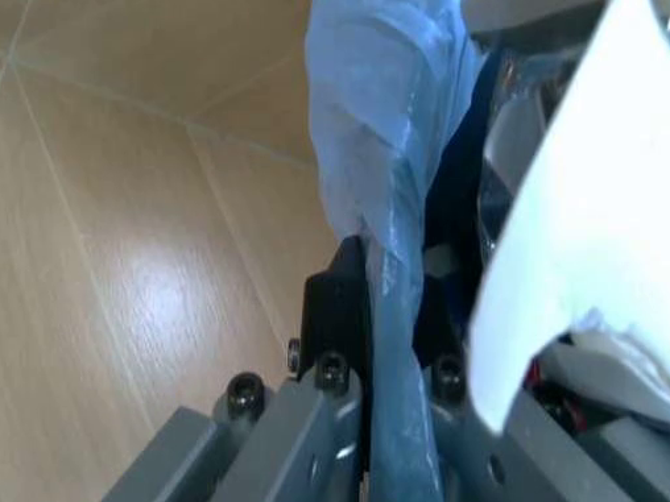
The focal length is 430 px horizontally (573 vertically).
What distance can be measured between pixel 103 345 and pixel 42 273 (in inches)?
3.36

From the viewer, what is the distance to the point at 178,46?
20.08 inches

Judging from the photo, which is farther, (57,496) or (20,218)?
(20,218)

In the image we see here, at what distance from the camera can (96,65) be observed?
491mm

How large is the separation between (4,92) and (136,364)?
0.271 meters

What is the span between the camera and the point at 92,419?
41.9cm

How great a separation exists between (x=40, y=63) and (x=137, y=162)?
0.461 ft

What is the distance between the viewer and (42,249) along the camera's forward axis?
44.4cm

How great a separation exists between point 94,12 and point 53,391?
323mm

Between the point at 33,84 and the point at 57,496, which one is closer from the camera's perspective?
the point at 57,496

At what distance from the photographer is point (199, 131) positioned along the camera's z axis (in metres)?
0.494

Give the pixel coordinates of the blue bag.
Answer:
(373, 142)

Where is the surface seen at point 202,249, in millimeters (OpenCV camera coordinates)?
(-143, -1, 468)

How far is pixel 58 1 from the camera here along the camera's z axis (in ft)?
1.640

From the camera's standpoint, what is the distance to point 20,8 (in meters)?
0.492

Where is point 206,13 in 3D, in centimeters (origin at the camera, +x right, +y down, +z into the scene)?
(-15.4, -21.4, 52.3)

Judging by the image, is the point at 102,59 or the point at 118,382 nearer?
the point at 118,382

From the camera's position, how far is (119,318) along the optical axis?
44.1 cm
